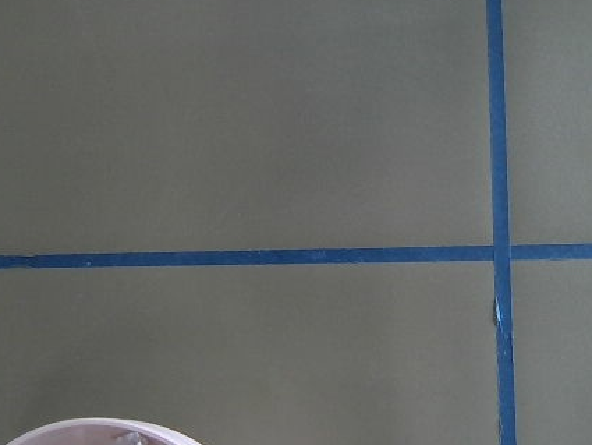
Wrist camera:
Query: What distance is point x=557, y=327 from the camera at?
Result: 40.3 cm or so.
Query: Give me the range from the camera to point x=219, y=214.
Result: Estimated at 45.7 cm.
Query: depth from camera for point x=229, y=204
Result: 45.6 cm, roughly.
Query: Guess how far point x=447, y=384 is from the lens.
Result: I'd say 41.2 cm.
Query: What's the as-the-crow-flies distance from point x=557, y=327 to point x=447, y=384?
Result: About 7.9 cm, straight-line.
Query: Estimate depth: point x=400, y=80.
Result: The camera is 44.3 cm from point x=400, y=80.
